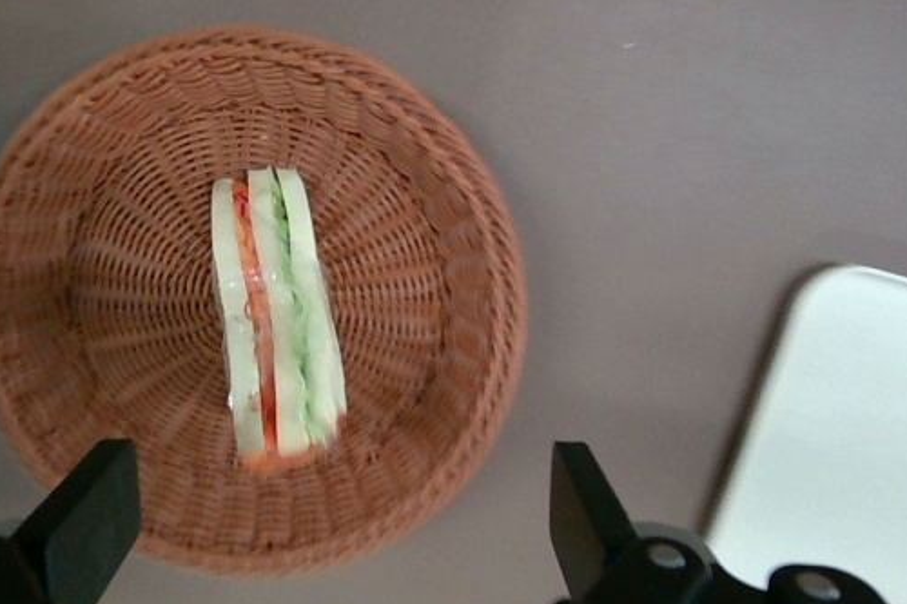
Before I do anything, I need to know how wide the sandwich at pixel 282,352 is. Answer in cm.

That'd be about 4.9 cm.

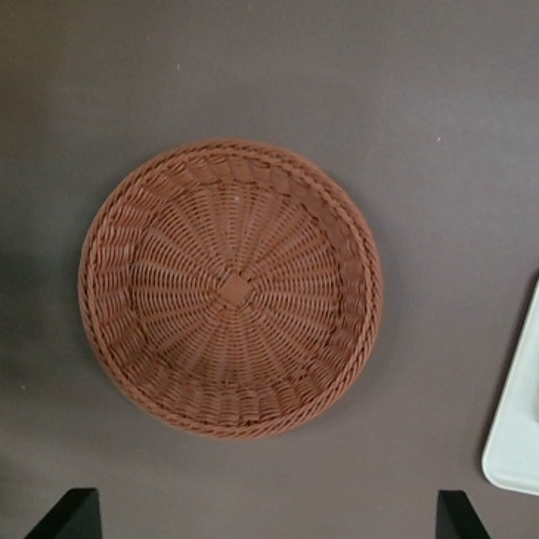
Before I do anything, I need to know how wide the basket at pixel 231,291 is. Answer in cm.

That'd be about 29.0 cm.

